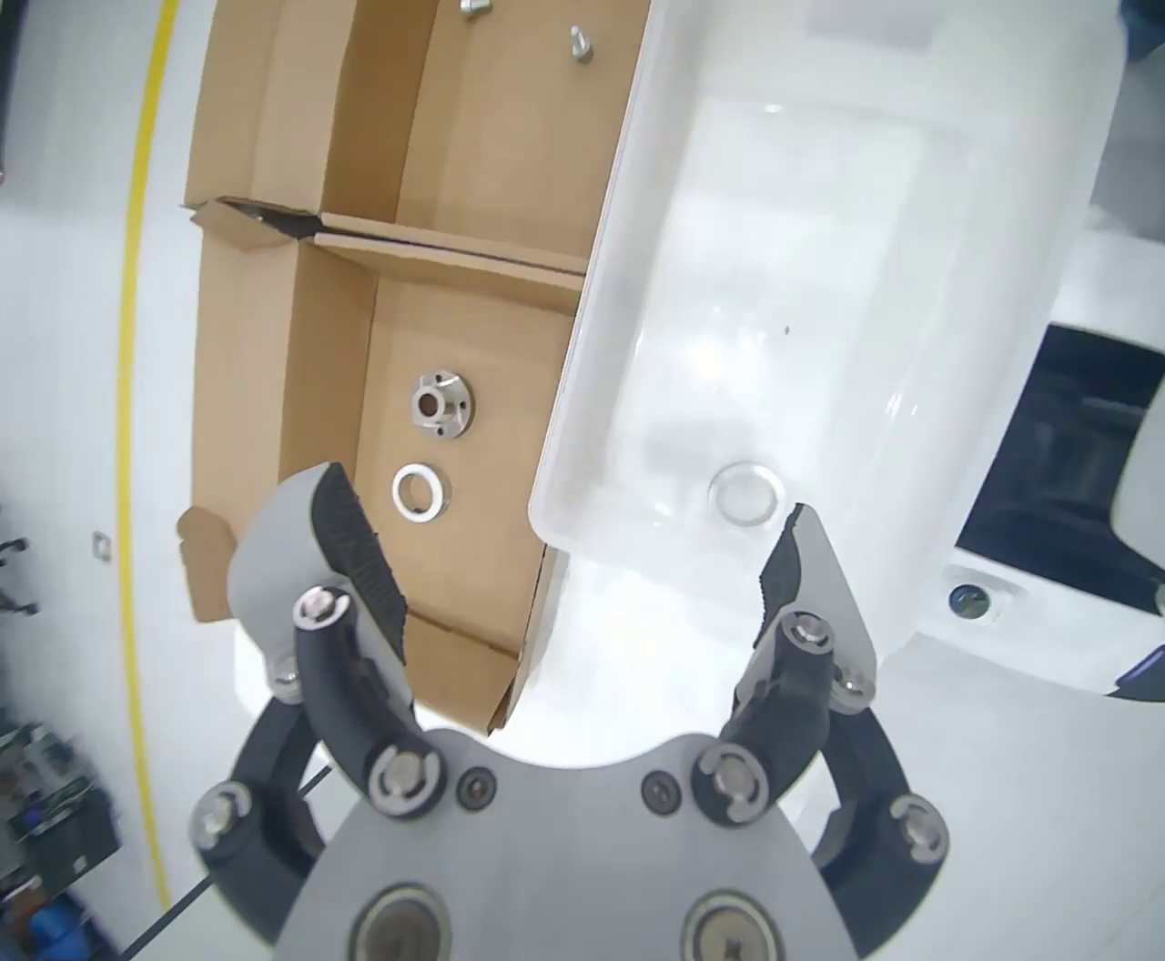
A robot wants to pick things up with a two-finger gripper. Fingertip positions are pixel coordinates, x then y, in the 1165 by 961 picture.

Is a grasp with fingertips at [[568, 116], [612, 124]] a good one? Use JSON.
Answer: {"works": false, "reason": "misses"}

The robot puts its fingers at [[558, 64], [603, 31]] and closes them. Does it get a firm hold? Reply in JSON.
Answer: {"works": true}

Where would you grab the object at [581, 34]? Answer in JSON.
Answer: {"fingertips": [[562, 41], [605, 50]]}

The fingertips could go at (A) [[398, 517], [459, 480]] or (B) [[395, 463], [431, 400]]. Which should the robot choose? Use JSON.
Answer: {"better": "A", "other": "misses"}

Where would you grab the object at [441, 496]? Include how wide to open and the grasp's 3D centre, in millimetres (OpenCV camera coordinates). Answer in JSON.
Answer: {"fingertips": [[410, 451], [436, 530]], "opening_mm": 72, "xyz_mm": [-124, 5, 375]}

